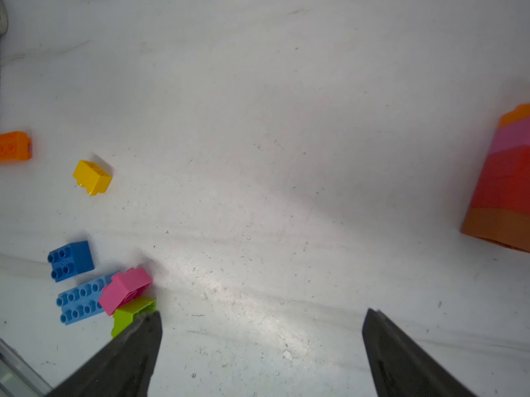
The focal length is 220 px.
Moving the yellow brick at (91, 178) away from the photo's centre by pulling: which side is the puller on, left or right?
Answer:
Left
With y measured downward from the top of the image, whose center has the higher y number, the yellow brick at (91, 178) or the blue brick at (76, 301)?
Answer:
The blue brick
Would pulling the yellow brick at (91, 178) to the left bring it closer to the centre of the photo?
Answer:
No
